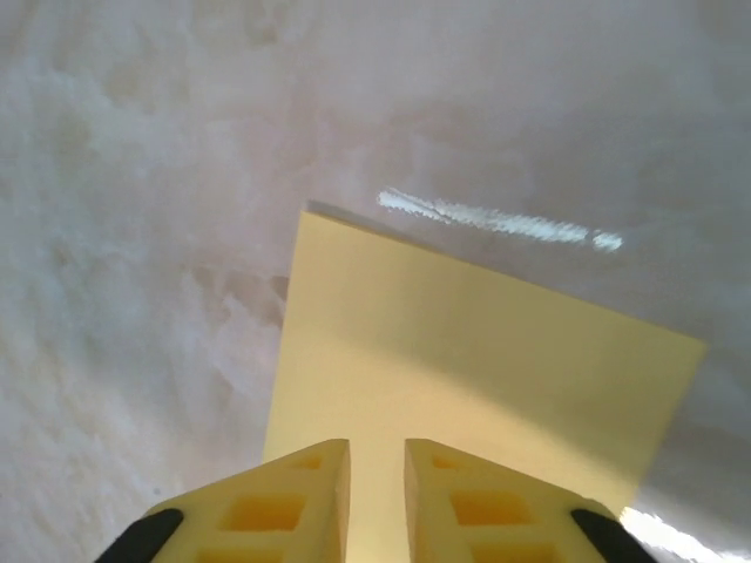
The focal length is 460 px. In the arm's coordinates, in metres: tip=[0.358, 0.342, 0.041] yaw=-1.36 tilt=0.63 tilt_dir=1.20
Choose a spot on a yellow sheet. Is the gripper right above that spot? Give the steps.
Yellow sheet: at (411, 340)
Spot straight below the gripper: (433, 416)
Gap right in the picture ≈ -0.005 m
Gap up in the picture ≈ 0.019 m
Picture right, in the arm's axes = (cos(yaw), sin(yaw)) = (cos(-1.36), sin(-1.36)) = (0.209, -0.978)
Picture up, in the arm's axes = (-sin(yaw), cos(yaw)) = (0.978, 0.209)
Move = gap right × picture right + gap up × picture up = -0.005 × (0.209, -0.978) + 0.019 × (0.978, 0.209) = (0.018, 0.009) m
Goal = tip + move = (0.358, 0.342) + (0.018, 0.009) = (0.376, 0.351) m
Length of the move = √(0.018² + 0.009²) = 0.02012 m
Lined up (within 0.02 m)? 0.02012 ≥ 0.02, so no
